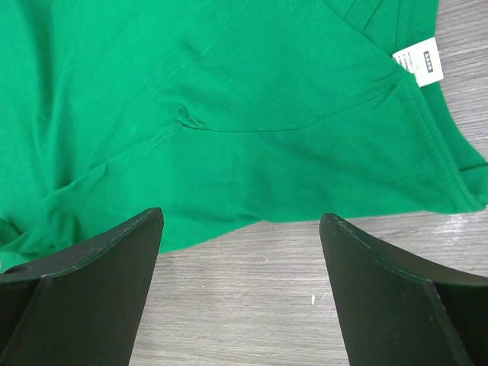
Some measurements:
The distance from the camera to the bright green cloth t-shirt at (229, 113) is twenty-eight centimetres.
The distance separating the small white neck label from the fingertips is nineteen centimetres.
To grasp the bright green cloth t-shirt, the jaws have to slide left.
